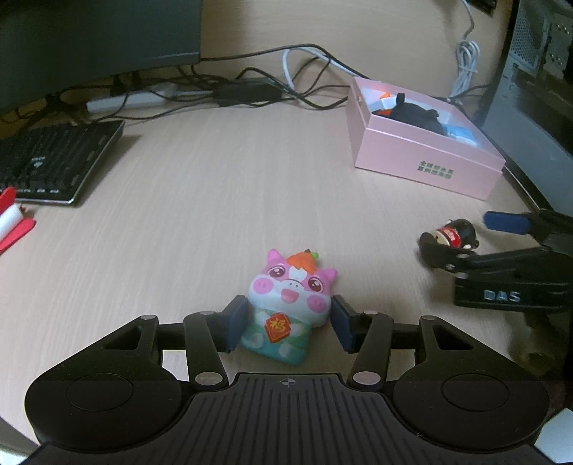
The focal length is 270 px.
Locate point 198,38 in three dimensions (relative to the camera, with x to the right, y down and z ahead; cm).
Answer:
(-11.8, -25.7, 26.7)

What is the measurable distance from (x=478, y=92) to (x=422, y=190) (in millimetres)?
376

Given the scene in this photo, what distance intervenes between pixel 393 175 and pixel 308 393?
0.286 m

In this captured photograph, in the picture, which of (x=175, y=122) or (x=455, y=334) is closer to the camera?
(x=455, y=334)

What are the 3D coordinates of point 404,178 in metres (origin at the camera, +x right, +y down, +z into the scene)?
(0.139, -0.065, 0.293)

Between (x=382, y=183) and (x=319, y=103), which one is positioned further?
(x=319, y=103)

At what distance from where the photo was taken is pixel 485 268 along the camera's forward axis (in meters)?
0.126

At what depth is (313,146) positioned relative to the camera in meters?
0.320

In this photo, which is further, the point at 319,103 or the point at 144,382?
the point at 319,103

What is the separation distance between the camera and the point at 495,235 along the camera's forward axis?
245mm

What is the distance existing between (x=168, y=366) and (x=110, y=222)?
0.146m

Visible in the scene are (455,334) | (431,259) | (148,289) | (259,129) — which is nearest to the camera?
(455,334)

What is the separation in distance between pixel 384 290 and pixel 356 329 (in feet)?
0.316

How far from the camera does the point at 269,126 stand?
349 millimetres

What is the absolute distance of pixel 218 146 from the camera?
30.2 centimetres

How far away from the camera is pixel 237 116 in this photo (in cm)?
36.7

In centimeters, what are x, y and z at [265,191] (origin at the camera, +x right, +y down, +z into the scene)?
(-2.2, -4.0, 25.1)

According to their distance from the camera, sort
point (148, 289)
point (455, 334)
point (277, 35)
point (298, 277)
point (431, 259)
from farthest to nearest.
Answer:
point (277, 35)
point (431, 259)
point (148, 289)
point (298, 277)
point (455, 334)

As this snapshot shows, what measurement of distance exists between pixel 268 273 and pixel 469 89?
1.844 feet

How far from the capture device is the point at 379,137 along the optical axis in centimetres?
26.2

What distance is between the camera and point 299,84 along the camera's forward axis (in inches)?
17.65

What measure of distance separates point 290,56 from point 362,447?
20.58 inches

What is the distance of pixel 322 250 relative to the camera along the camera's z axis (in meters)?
0.208
